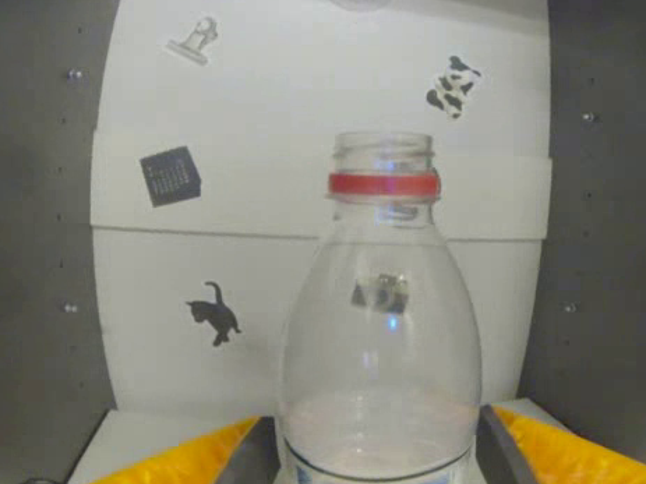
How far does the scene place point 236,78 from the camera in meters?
0.304

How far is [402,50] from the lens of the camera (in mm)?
318

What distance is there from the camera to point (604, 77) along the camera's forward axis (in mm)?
274

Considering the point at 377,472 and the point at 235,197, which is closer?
the point at 377,472

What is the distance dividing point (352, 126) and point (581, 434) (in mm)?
337

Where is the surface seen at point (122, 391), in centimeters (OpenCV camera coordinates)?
(-17.3, 14.7, 33.5)

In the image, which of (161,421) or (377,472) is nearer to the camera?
(377,472)

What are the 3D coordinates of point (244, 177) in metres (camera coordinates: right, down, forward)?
(-0.057, -0.051, 0.316)

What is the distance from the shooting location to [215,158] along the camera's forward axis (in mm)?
311

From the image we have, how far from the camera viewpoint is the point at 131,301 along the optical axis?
32.2 centimetres

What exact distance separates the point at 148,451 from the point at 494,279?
317 mm

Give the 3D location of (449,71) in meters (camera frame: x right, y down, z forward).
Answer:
(0.101, -0.156, 0.326)

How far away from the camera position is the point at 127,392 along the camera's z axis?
0.335 m

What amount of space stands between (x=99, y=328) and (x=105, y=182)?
13.0 centimetres

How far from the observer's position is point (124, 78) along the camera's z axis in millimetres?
289

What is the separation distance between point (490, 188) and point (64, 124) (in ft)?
1.057

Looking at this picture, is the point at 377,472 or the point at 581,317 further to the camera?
the point at 581,317

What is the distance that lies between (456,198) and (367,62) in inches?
5.56

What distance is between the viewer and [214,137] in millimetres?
308

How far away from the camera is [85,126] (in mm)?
275

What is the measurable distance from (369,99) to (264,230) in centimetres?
13.7
